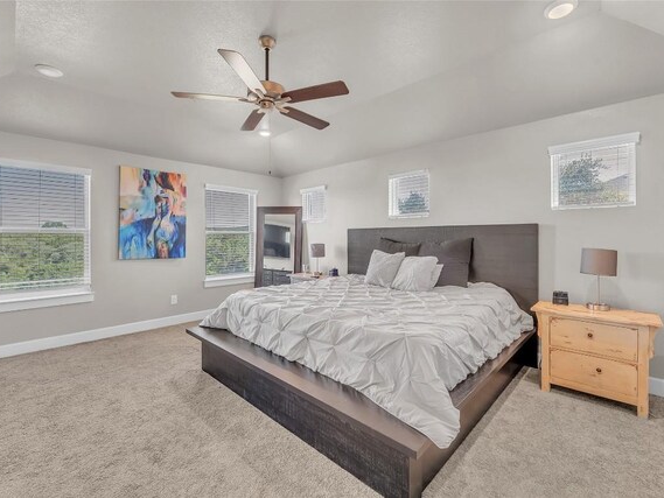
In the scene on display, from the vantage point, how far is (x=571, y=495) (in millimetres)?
1647

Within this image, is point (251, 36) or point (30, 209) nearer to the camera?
point (251, 36)

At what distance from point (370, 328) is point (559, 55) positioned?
265 cm

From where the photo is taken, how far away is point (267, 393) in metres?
2.42

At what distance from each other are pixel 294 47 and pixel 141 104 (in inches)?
84.8

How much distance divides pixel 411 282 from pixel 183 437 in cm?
242

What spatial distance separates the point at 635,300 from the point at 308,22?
11.6ft

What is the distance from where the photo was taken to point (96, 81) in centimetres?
316

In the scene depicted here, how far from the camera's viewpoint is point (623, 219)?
287 cm

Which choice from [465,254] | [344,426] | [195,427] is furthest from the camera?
[465,254]

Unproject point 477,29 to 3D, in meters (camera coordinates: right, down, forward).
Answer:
(1.08, -1.63, 2.41)

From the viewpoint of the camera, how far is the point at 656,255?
8.93ft

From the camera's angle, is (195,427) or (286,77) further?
(286,77)

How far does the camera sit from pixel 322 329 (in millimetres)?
2249

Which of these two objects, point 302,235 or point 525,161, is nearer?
point 525,161

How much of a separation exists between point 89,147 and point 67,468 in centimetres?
376

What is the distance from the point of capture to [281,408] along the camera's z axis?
229cm

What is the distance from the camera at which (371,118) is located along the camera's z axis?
13.2 feet

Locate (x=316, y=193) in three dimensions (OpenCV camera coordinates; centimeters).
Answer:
(-26, -98, 576)

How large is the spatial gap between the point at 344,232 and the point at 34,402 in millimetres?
3988

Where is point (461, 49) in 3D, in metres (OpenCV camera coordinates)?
(1.05, -1.62, 2.64)

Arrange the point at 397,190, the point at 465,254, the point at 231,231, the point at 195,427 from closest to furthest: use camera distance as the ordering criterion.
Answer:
the point at 195,427
the point at 465,254
the point at 397,190
the point at 231,231

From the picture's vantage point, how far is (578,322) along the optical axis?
8.65 feet
